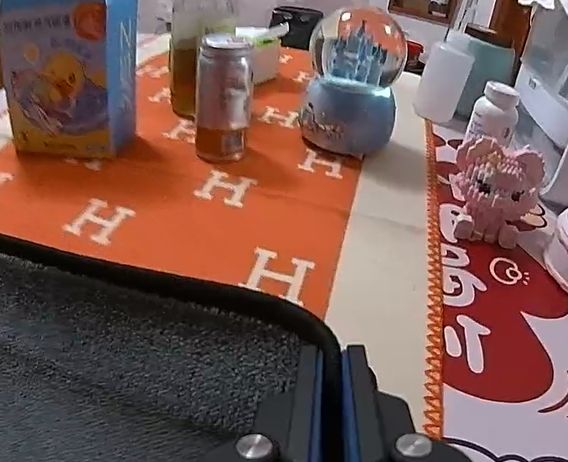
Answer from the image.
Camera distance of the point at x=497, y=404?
0.228m
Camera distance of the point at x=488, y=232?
0.360m
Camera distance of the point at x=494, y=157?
0.328m
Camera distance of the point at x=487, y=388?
0.237m
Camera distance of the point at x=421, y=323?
0.276m
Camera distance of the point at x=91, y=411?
0.131m
